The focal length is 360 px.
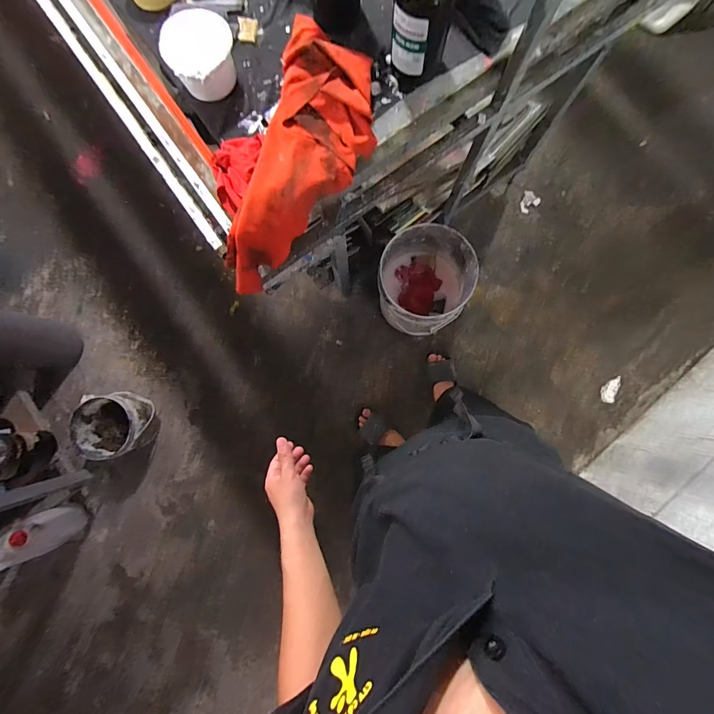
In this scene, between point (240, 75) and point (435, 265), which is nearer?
point (240, 75)

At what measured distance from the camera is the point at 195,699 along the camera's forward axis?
4.200 feet

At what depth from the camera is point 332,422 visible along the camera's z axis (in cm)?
145.9

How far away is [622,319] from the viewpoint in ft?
4.666

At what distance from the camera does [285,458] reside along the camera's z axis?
596 mm

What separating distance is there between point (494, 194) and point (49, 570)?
223.1cm

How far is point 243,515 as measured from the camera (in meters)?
1.359

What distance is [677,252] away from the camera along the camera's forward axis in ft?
4.639

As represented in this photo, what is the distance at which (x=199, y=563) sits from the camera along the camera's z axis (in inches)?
52.94

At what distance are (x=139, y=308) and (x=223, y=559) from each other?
1031 millimetres

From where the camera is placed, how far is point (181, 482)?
1366mm

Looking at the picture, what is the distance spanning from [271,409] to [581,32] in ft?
4.529

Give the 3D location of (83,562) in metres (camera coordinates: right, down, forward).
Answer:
(-1.003, 0.754, 1.323)

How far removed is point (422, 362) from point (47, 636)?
1.729 metres

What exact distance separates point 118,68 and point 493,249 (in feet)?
4.217

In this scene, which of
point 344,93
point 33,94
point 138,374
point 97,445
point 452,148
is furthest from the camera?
point 33,94

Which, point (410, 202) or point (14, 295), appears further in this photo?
point (14, 295)

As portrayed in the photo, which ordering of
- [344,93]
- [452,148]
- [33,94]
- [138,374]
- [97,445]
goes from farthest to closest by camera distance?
[33,94] > [138,374] > [97,445] > [452,148] > [344,93]

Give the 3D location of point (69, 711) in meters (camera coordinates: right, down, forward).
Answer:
(-1.077, 1.325, 1.352)

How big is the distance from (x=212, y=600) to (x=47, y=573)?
60.8 centimetres

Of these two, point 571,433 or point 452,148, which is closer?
point 452,148

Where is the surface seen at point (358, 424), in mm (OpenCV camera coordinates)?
(7, 255, 1375)

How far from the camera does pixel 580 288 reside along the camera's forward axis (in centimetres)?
145.2
